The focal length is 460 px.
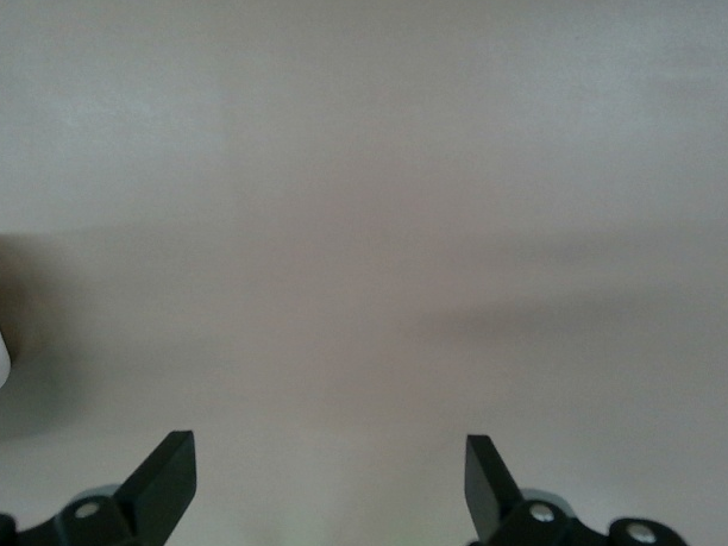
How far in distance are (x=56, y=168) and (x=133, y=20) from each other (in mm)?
180

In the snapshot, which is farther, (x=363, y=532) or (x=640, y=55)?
(x=363, y=532)

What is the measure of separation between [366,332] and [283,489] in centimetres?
25.1

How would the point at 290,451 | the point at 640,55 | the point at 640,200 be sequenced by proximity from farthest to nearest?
the point at 290,451 → the point at 640,200 → the point at 640,55

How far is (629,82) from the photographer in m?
0.50

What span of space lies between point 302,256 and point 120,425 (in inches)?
12.83

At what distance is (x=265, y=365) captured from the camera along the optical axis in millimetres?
570

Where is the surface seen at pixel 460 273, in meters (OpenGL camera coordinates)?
(0.115, 0.000, -0.547)

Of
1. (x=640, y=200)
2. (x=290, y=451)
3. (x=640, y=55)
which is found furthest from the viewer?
(x=290, y=451)

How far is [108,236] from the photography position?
52.5 cm

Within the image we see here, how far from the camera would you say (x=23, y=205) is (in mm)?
514

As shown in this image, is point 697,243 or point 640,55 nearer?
point 640,55

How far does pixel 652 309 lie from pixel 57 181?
716 millimetres

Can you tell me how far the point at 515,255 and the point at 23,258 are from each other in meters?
0.57

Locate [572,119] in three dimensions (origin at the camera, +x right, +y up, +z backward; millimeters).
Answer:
(231, 170, -507)

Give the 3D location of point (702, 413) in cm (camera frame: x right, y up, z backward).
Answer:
(45.0, -18.7, -60.3)

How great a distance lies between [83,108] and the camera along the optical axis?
1.612ft

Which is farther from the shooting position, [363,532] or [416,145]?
[363,532]

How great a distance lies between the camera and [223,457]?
0.60 metres

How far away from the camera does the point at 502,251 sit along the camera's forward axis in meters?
0.54

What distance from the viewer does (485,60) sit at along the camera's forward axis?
1.609 ft

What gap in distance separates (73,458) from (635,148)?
79.2 cm

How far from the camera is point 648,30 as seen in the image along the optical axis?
1.600 feet
